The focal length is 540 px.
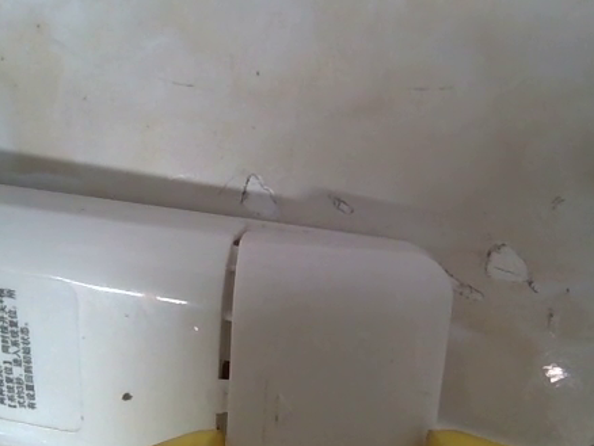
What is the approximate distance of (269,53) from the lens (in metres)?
0.096

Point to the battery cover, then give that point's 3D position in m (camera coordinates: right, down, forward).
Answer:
(337, 372), at (0.007, 0.025, 0.087)

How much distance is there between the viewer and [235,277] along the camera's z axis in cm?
8.9

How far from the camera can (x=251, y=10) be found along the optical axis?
9.5cm

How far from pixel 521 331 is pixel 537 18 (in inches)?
2.15

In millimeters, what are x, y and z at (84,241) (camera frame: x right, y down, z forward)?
(-37, 3, 95)

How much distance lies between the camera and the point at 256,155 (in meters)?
0.100

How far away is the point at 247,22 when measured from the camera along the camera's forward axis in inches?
3.75

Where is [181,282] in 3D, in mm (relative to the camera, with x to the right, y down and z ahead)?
(-20, 10, 91)

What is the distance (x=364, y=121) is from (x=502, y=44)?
0.084 ft

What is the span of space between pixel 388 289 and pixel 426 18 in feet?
0.148

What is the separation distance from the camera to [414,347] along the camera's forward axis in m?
0.087

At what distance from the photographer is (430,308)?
0.087m

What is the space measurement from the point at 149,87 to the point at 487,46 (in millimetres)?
60

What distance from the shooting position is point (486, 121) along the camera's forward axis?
0.090 metres
